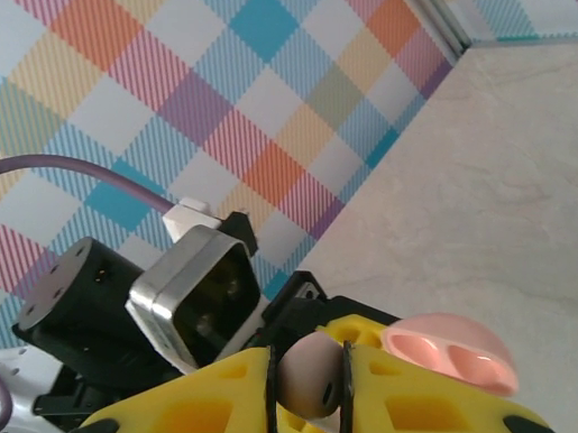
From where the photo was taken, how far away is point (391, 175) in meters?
0.73

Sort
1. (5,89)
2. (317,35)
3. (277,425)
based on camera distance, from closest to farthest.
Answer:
(277,425)
(5,89)
(317,35)

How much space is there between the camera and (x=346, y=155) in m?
0.82

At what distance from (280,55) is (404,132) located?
10.08 inches

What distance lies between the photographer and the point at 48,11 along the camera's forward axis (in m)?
0.58

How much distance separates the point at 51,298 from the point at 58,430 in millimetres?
135

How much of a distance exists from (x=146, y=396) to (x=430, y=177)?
641 millimetres

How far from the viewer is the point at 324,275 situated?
70.9cm

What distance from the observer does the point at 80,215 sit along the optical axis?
26.41 inches

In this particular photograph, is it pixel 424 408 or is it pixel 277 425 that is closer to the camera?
pixel 424 408

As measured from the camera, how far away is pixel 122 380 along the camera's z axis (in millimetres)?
241

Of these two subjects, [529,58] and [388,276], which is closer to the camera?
[388,276]

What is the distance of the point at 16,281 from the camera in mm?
663

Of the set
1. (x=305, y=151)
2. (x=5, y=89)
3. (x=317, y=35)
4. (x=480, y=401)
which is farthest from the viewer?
(x=305, y=151)

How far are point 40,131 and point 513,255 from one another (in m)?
0.64

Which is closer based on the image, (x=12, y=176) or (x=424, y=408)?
(x=424, y=408)

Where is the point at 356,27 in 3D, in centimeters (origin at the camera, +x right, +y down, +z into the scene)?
(11.8, -33.0, 75.6)

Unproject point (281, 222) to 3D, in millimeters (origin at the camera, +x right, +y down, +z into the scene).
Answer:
(-13, 11, 809)

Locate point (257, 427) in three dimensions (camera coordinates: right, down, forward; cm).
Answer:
(-0.4, 3.0, 6.3)

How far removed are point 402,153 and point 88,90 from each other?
498mm

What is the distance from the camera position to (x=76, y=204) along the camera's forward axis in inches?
26.19

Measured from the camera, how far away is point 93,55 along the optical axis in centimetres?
61.6

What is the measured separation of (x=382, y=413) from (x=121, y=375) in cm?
21.1
